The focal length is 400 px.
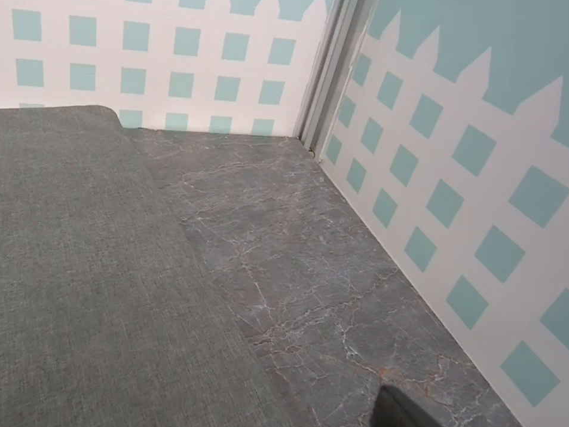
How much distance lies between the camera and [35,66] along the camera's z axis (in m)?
0.41

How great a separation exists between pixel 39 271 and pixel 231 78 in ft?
1.22

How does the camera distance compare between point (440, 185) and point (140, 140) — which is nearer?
point (440, 185)

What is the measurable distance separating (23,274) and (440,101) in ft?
1.18

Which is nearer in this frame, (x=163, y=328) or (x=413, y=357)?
(x=163, y=328)

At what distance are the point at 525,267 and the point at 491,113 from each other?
10.7 cm

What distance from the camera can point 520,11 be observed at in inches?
13.10

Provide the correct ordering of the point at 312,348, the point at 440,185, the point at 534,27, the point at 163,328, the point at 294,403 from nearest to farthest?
the point at 163,328 < the point at 294,403 < the point at 312,348 < the point at 534,27 < the point at 440,185

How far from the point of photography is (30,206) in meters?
0.25

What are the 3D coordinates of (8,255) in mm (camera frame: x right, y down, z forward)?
(-169, 25, 215)

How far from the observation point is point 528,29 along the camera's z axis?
328 millimetres

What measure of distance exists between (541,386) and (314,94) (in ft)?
1.19

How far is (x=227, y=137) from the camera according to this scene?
0.52 meters

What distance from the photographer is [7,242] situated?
221 millimetres

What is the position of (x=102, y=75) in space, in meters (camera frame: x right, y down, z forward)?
(-0.223, -0.160, 0.452)

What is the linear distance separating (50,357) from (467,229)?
322mm

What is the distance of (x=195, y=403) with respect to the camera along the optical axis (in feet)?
0.64

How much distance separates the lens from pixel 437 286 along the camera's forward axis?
1.310 feet

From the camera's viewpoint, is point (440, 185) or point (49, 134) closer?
point (49, 134)

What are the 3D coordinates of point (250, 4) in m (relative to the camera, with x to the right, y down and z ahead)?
(-0.043, -0.236, 0.482)

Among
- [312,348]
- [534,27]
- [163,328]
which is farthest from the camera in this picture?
[534,27]

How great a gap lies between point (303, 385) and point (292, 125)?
397mm

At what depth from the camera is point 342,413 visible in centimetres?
25.4
